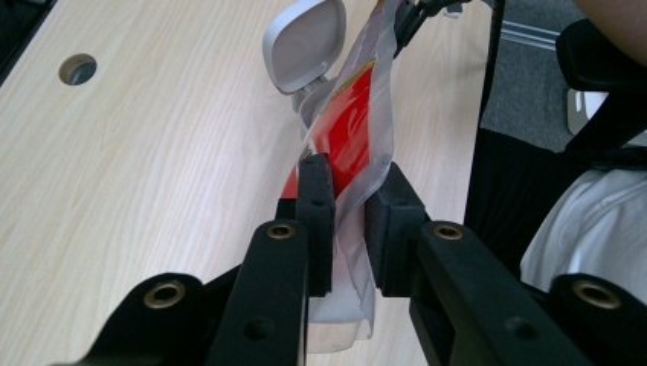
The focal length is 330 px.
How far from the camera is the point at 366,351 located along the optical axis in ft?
1.060

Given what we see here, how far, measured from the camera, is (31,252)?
0.356 m

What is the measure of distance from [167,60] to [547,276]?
538 millimetres

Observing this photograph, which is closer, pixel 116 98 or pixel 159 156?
pixel 159 156

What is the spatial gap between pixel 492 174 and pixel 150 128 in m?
0.449

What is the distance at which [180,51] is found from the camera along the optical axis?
0.437m

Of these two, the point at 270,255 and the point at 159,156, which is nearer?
the point at 270,255

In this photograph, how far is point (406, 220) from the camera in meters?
0.083

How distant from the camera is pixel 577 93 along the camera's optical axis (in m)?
1.019

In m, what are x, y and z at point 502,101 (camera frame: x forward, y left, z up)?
(1.069, -0.589, 0.264)

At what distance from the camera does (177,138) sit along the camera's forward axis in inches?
15.64

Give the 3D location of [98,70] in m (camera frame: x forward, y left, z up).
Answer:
(0.429, 0.292, 0.146)

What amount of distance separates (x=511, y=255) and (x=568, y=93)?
3.058 feet

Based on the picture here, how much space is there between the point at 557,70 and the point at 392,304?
1174mm

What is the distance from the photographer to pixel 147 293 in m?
0.061

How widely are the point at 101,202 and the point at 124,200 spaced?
0.026 m

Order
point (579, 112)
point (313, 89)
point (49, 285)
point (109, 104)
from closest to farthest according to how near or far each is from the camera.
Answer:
point (313, 89) → point (49, 285) → point (109, 104) → point (579, 112)

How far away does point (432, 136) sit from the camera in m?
0.393

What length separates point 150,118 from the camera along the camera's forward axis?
15.99 inches

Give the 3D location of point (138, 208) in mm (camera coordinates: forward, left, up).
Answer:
(370, 207, -29)

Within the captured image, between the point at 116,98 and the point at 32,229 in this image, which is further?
the point at 116,98

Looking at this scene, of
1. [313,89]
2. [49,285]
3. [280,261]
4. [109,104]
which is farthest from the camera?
[109,104]

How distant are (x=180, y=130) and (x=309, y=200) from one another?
36.2 cm
